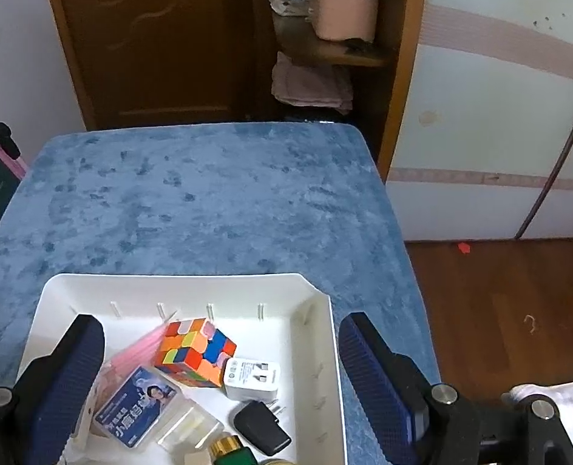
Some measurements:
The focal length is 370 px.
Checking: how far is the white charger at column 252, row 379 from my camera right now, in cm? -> That's 33.2cm.
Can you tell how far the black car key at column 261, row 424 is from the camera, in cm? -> Estimated at 32.4cm.
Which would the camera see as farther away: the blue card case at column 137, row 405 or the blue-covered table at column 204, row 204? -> That's the blue-covered table.
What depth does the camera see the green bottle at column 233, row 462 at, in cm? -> I'd say 29.5cm.
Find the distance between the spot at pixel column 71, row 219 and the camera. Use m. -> Looks like 0.484m.
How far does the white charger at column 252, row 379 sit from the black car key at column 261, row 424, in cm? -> Approximately 4.7cm.
